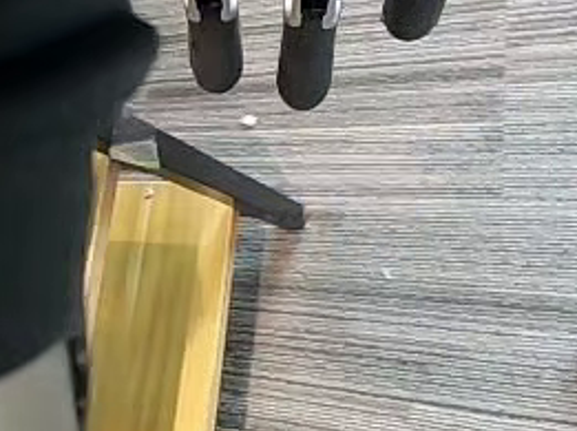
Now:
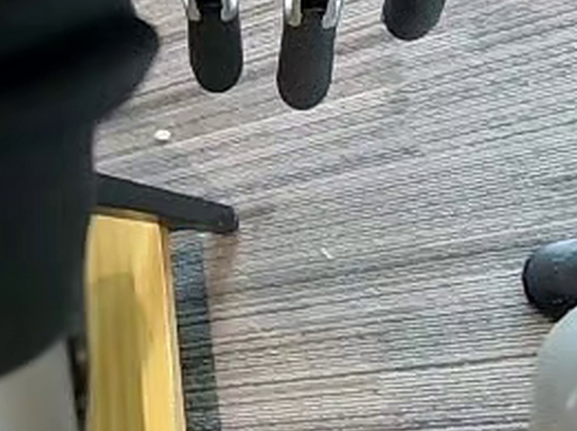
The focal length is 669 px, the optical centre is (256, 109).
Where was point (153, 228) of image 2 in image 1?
[225, 209]
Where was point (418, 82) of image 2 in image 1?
[518, 126]
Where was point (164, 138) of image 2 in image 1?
[250, 123]
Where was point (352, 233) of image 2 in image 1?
[416, 259]
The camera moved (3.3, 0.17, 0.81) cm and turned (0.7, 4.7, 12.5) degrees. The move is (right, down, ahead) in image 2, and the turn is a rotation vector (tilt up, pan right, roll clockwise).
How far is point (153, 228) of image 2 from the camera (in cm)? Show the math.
In image 1: (225, 209)
Lens distortion: small
Corrected for the turn = (225, 209) rotated by (-0.7, -4.7, -12.5) degrees = (194, 228)
Shift in x = 194 - 153 = 41 px
Pixels from centre = 194 - 256 = -62 px
Depth = (focal length * move right - pixels from centre * move ahead) / shift = (669 * 3.3 - (-62) * 0.81) / 41 = (2207.7 - (-50.22)) / 41 = 2257.92 / 41 = 55.1 cm
